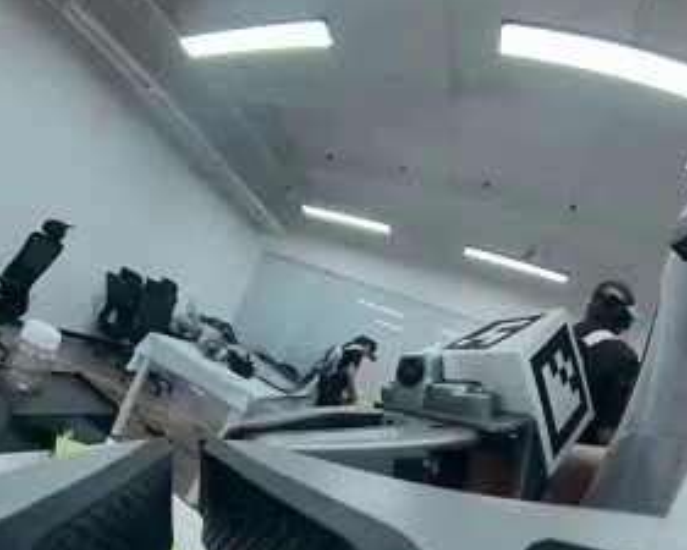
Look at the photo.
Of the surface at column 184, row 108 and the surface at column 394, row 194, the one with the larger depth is the surface at column 394, row 194.
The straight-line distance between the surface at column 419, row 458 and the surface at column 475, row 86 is 3.88 m.
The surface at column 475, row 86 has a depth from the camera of 3.38 m.
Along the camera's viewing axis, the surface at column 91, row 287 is 3.52 m out.
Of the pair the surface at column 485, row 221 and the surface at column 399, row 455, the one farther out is the surface at column 485, row 221.
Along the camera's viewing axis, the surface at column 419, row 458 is 0.16 m out.
